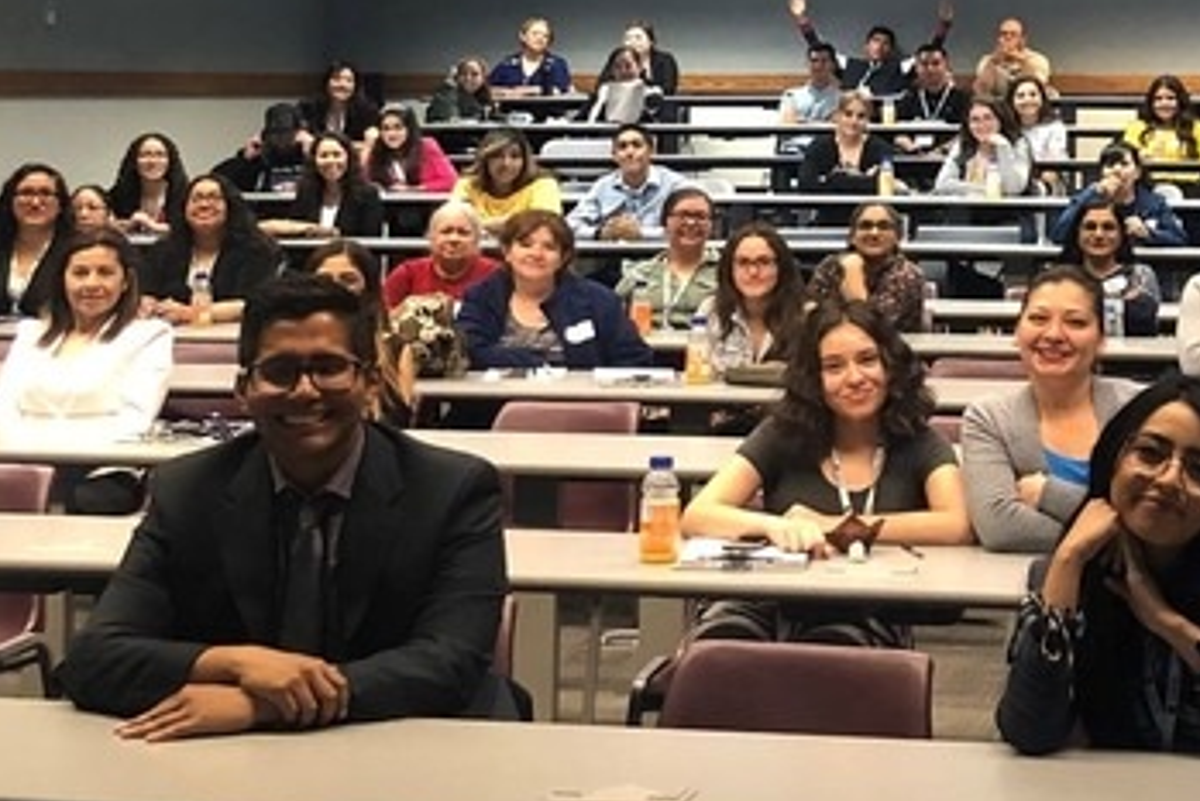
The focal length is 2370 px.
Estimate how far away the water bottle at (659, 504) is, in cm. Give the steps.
Opposite edges: (662, 455), (657, 566)
Physical span ≈ 21.0 cm
Apparent span = √((662 - 657)² + (566 - 455)²) = 111 px
Distance from the camera = focal length · physical span / apparent span = 2370 · 21.0 / 111 = 448.4 cm
